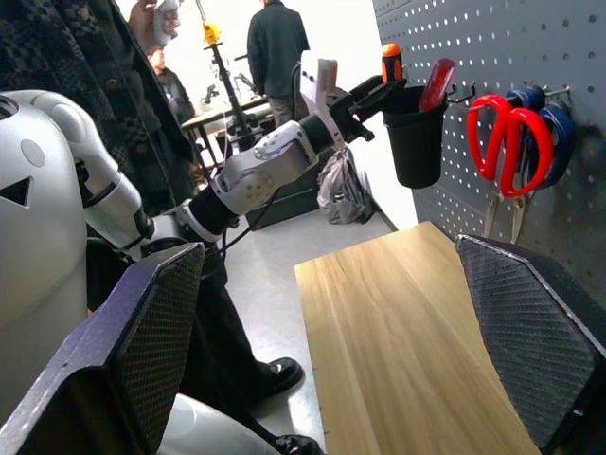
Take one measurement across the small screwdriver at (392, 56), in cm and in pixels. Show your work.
Actual size ≈ 3.9 cm
Edge pixels: (392, 43), (392, 81)
Size in the image = 81 - 43 = 38 px
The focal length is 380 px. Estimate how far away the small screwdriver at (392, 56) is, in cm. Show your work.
Depth = focal length · actual size / size in the image = 380 · 3.9 / 38 = 39.0 cm
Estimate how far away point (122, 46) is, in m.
0.765
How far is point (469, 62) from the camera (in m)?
0.418
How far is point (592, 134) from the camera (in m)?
0.293
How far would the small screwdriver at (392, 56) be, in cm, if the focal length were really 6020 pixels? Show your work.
Depth = focal length · actual size / size in the image = 6020 · 3.9 / 38 = 617.8 cm
